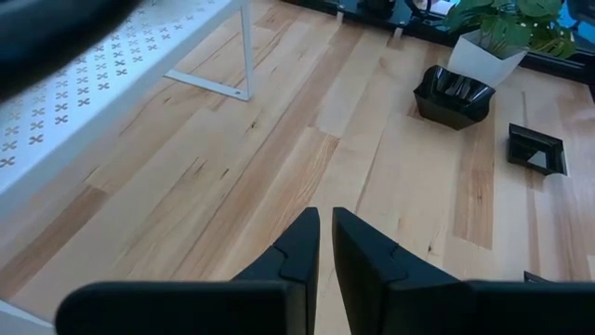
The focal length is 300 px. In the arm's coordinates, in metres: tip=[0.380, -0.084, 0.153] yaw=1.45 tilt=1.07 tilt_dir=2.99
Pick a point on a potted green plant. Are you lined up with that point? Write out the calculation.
Potted green plant: pixel (507, 28)
Going straight down, the gripper lands at: (301, 333)
Gap right in the picture ~ 0.239 m
Gap up in the picture ~ 0.303 m
Picture right, in the arm's axes = (cos(yaw), sin(yaw)) = (cos(1.45), sin(1.45)) = (0.121, 0.993)
Picture up, in the arm's axes = (-sin(yaw), cos(yaw)) = (-0.993, 0.121)
Move = gap right * picture right + gap up * picture up = 0.239 * (0.121, 0.993) + 0.303 * (-0.993, 0.121) = (-0.272, 0.274) m
Goal = tip + move = (0.380, -0.084) + (-0.272, 0.274) = (0.108, 0.190) m
Distance to move = sqrt((-0.272)**2 + 0.274**2) = 0.386 m
Lined up (within 0.02 m)? 0.386 >= 0.02, so no
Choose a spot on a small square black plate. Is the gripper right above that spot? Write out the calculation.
Small square black plate: pixel (535, 149)
Going straight down, the gripper lands at: (301, 333)
Gap right in the picture ~ 0.286 m
Gap up in the picture ~ 0.202 m
Picture right, in the arm's axes = (cos(yaw), sin(yaw)) = (cos(1.45), sin(1.45)) = (0.121, 0.993)
Picture up, in the arm's axes = (-sin(yaw), cos(yaw)) = (-0.993, 0.121)
Move = gap right * picture right + gap up * picture up = 0.286 * (0.121, 0.993) + 0.202 * (-0.993, 0.121) = (-0.166, 0.308) m
Goal = tip + move = (0.380, -0.084) + (-0.166, 0.308) = (0.214, 0.224) m
Distance to move = sqrt((-0.166)**2 + 0.308**2) = 0.350 m
Lined up (within 0.02 m)? 0.350 >= 0.02, so no
